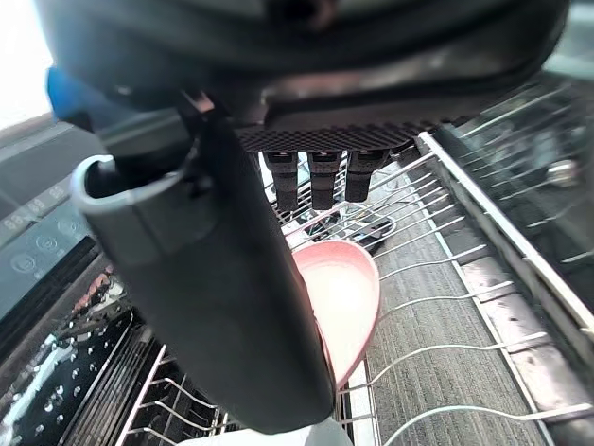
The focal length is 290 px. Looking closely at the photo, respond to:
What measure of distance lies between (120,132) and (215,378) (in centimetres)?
5.8

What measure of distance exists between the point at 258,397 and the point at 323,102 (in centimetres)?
7.4

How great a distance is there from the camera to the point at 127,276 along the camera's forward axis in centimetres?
5.4

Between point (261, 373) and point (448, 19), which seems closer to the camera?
point (448, 19)

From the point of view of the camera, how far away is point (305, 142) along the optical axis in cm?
7.2

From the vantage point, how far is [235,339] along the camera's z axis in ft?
0.21

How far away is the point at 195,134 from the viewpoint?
0.172 ft

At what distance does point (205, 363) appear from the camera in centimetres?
6.7

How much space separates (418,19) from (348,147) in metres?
0.03

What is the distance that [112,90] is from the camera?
49mm

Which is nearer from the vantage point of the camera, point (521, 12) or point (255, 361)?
point (521, 12)

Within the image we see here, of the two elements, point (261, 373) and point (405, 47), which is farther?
point (261, 373)

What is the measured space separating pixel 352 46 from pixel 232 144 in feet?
0.09

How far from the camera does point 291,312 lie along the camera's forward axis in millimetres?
70

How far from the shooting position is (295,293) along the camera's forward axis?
0.234ft

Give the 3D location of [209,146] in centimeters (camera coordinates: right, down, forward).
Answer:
(-1.7, -1.4, 5.4)

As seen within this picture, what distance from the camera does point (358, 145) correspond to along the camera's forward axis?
7.4cm

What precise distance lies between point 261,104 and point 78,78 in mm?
30

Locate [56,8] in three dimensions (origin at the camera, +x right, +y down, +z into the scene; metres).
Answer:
(-0.035, -0.032, 0.042)

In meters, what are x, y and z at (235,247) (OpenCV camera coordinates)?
(-0.013, 0.005, 0.059)
